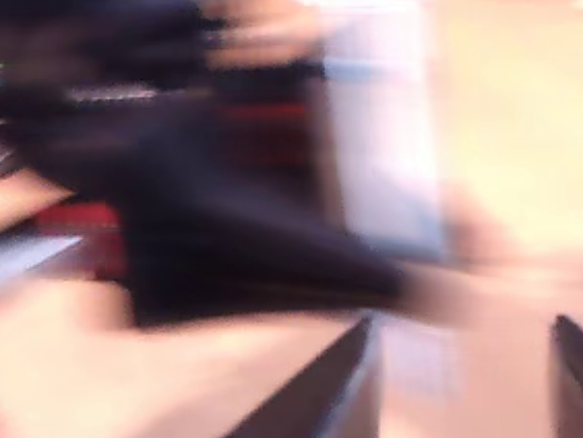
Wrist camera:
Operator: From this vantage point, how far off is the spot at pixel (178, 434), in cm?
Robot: I'd say 52.8 centimetres.
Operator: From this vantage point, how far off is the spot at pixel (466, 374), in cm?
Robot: I'd say 49.6 centimetres.
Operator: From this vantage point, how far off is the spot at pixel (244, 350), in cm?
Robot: I'd say 54.6 centimetres.
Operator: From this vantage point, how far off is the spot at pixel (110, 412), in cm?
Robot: I'd say 54.9 centimetres.
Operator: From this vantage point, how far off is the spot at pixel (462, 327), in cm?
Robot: I'd say 51.4 centimetres.
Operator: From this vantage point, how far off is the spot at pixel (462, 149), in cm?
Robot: I'd say 58.5 centimetres.
